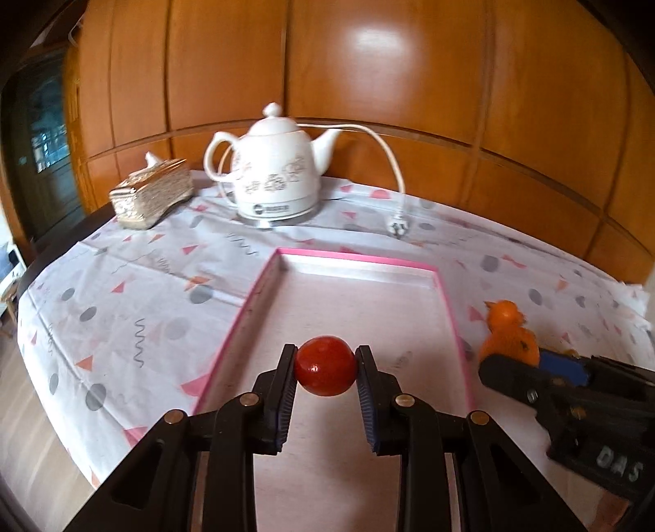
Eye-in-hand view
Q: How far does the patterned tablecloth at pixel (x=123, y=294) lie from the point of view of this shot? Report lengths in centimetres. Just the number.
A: 25.7
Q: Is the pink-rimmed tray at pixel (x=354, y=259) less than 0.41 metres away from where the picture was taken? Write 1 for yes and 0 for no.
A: 1
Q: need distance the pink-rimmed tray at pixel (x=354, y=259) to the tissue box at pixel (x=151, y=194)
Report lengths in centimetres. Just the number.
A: 41.1
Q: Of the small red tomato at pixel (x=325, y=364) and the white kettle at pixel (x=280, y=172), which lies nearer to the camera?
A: small red tomato
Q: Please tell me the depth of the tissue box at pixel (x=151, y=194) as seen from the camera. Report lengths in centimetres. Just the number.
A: 37.9
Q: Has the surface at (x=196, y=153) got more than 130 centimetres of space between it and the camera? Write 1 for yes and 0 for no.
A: 0
